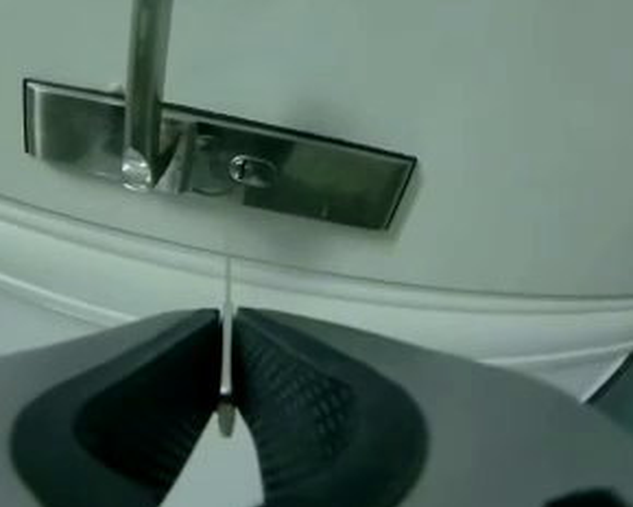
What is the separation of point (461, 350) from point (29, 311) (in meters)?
0.550

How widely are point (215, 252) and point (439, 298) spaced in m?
0.259

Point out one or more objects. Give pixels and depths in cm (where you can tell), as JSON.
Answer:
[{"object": "key", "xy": [225, 350]}, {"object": "lock plate", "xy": [337, 178], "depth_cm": 27.0}, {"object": "bare keyhole", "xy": [243, 169], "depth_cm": 25.0}]

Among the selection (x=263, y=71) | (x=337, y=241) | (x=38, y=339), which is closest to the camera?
(x=263, y=71)

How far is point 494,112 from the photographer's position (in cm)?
26.2

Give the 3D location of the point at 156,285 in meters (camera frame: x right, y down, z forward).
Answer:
(-0.155, 0.038, 0.310)

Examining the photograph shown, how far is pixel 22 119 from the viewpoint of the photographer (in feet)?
0.632

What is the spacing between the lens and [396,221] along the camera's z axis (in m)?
0.316

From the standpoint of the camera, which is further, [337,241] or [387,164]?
[337,241]

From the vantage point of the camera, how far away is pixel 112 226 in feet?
0.898

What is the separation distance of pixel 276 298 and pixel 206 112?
19.9 centimetres

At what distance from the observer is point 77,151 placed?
0.708 feet

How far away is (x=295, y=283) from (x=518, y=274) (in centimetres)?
26.9

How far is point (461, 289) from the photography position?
398mm

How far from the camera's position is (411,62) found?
0.733ft

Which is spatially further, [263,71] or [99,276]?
[99,276]

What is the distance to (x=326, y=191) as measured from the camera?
10.87 inches

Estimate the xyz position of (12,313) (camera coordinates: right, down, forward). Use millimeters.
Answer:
(-389, 111, 337)
